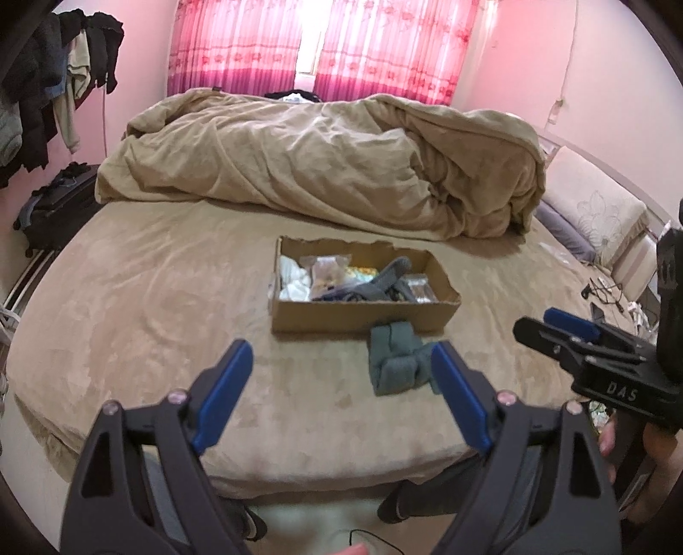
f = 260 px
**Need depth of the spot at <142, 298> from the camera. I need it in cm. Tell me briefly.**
The z-distance from the camera to the spot at <142, 298> is 30.4 cm.

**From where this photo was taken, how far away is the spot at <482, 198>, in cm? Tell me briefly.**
Relative to the camera, the spot at <482, 198> sits at a depth of 54.6 cm.

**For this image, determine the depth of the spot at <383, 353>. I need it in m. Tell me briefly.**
The camera is separated from the spot at <383, 353> by 0.307 m.

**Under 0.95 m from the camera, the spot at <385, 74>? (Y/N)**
N

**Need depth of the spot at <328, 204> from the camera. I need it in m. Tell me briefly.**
The estimated depth of the spot at <328, 204> from the camera is 0.533 m.

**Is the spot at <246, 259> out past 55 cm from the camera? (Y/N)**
N

